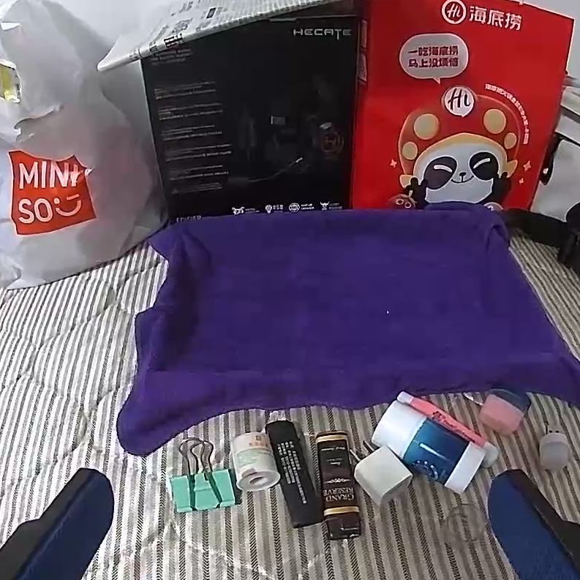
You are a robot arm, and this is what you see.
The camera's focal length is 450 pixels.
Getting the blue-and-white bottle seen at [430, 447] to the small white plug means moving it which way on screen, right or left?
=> Right
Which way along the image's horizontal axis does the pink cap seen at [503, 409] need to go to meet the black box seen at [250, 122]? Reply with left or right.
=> Left
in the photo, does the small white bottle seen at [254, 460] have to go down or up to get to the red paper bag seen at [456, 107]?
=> Up
